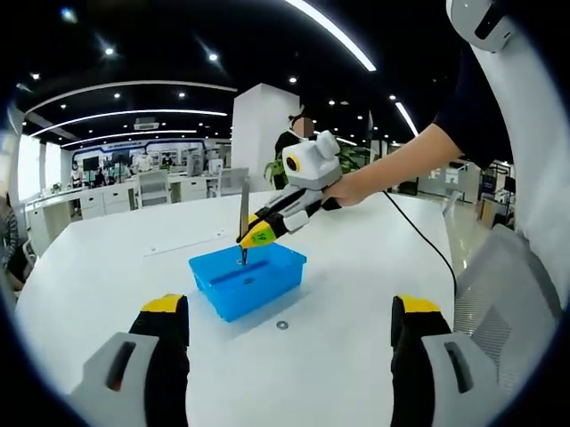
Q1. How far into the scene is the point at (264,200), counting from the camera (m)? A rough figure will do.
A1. 1.03 meters.

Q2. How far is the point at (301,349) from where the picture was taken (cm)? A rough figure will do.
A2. 18 centimeters.

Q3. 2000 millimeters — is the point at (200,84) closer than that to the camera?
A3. No.

